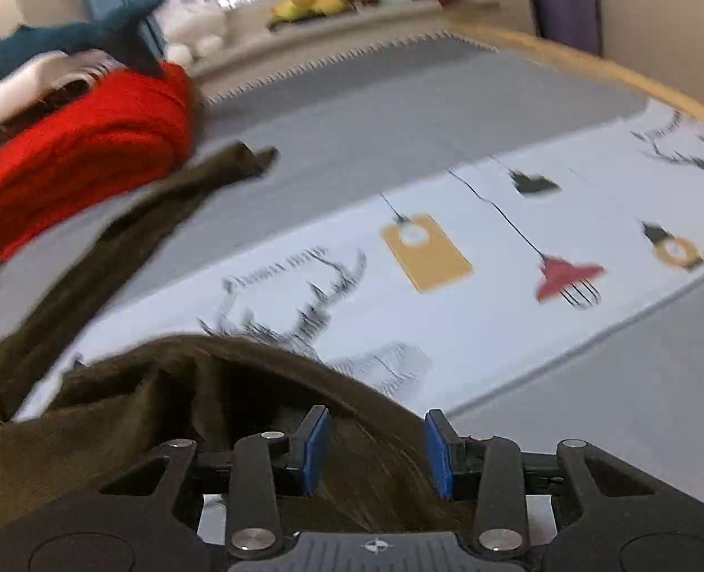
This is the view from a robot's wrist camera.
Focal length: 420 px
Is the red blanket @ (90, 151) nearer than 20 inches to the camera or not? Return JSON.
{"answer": false}
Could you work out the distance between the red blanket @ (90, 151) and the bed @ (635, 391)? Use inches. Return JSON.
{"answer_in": 36.0}
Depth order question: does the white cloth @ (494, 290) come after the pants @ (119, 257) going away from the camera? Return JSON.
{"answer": false}
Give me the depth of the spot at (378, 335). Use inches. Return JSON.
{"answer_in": 13.6}
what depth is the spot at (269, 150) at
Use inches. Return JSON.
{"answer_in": 27.7}
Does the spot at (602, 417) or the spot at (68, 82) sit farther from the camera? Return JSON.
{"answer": "spot at (68, 82)"}
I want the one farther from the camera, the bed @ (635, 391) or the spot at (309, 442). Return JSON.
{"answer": "bed @ (635, 391)"}
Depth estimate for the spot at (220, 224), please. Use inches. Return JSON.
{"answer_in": 22.3}
